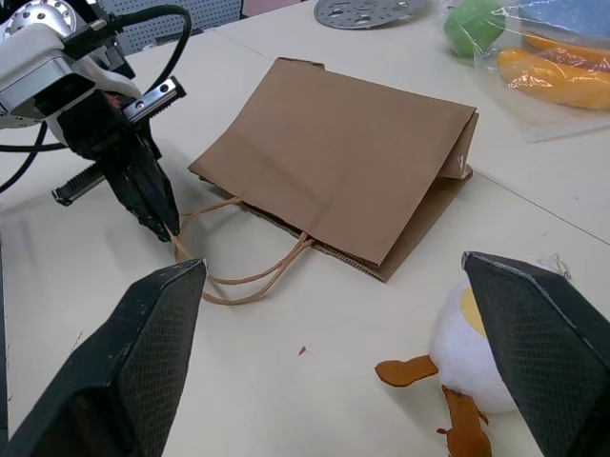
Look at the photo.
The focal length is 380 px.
**In the actual world, point (405, 415) is how far from point (177, 385) (cm)? Leave out the unit.**
16.3

**From the camera's point of view, which is nearer: point (99, 57) or point (177, 385)?**
point (177, 385)

**Please report the distance between the lens and point (353, 269). (in cm) Leave out the unit.**
27.4

**How far away does point (414, 410) sit from the point where this was shot (cm)? Leave out the unit.**
20.3

**Camera-to-point (405, 415) range (cm)? Leave out the unit.**
20.2

**Tell me which of point (419, 435) and point (557, 352) is more distant from the lens.**
point (419, 435)

**If you stretched a string from point (414, 410) straight to point (353, 269), how long would it be (cm)? Leave out the unit.**
10.3

**How long would a straight line from point (557, 352) to point (419, 435) be (cm)? Leave out the unit.**
15.5

